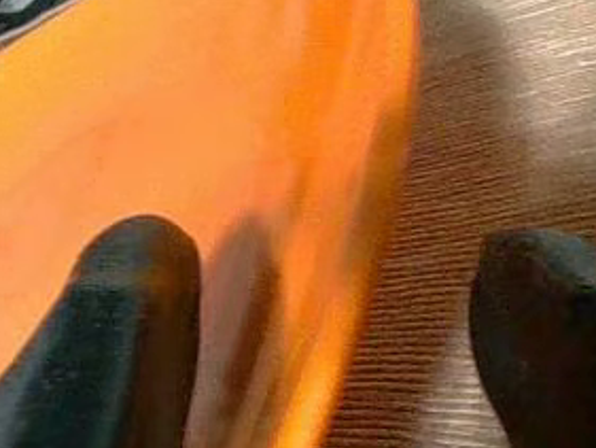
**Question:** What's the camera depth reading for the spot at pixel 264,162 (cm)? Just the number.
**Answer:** 14.3

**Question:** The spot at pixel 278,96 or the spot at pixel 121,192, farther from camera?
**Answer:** spot at pixel 121,192

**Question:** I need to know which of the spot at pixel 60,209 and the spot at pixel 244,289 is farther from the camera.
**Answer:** spot at pixel 60,209

